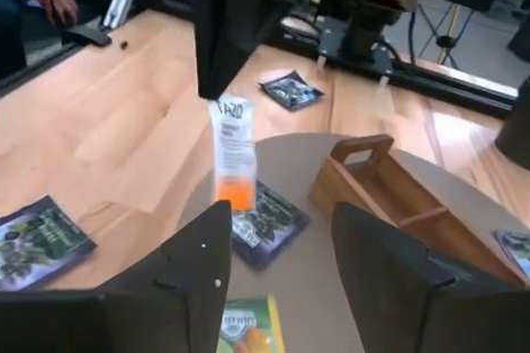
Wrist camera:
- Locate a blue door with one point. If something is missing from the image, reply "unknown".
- unknown
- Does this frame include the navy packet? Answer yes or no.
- yes
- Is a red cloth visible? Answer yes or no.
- no
